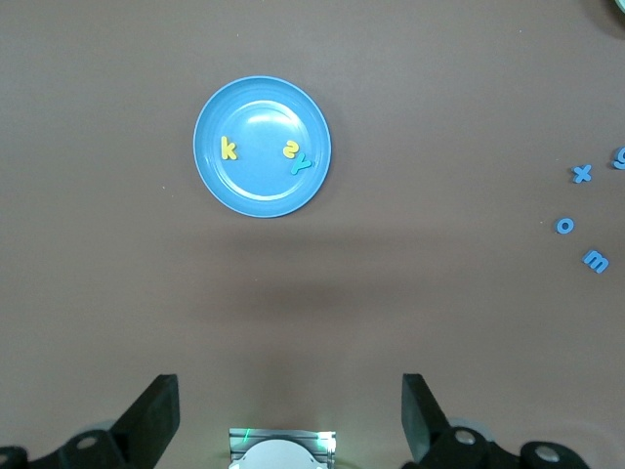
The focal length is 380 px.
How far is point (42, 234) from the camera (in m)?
0.603
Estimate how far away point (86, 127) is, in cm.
56.0
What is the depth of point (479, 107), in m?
0.543
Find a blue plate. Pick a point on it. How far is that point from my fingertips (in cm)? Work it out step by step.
Where the fingertips would meet: pixel (291, 382), depth ≈ 16.4 cm
Blue plate: pixel (262, 191), depth ≈ 57.3 cm
Forward = object depth - fingertip depth = 57.3 - 16.4 = 40.9 cm
Right of the fingertips ≈ -7.0 cm
Down from the fingertips ≈ -13.3 cm
Straight-line distance = √(forward² + right² + down²) = √(40.9² + (-7.0)² + (-13.3)²) = 43.6 cm
